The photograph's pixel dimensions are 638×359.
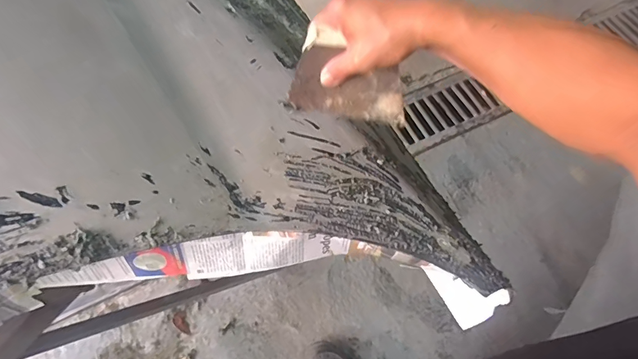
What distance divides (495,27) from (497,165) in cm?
140.6

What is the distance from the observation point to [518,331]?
1.336 metres

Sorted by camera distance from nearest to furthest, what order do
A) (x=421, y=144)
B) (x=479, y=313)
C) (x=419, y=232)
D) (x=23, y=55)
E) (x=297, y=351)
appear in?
(x=419, y=232), (x=23, y=55), (x=479, y=313), (x=297, y=351), (x=421, y=144)

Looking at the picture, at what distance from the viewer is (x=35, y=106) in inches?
17.51

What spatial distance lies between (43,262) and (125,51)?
267 millimetres

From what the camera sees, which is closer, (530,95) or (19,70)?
(530,95)

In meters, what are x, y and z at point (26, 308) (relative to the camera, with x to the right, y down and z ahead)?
(-0.339, 0.150, 0.458)

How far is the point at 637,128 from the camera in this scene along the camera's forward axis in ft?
0.957

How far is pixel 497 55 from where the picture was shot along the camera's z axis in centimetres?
34.2

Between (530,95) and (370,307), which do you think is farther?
(370,307)

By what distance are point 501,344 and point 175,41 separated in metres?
1.368

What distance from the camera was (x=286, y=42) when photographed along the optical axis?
53.4cm

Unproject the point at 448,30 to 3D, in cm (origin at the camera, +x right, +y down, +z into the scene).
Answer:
(11.6, -13.5, 35.4)

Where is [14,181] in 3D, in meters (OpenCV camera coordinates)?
(-0.314, 0.002, 0.410)

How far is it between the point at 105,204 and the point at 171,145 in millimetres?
93

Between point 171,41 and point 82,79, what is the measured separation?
11.5 centimetres

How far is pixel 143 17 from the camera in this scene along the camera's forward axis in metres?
0.522

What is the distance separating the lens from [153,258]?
1.419 ft

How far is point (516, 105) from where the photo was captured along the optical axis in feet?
1.176

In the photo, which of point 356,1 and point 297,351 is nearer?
point 356,1

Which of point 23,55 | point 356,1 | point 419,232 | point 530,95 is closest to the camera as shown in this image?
point 530,95

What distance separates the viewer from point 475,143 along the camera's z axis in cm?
167.2

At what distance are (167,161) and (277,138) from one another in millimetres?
126
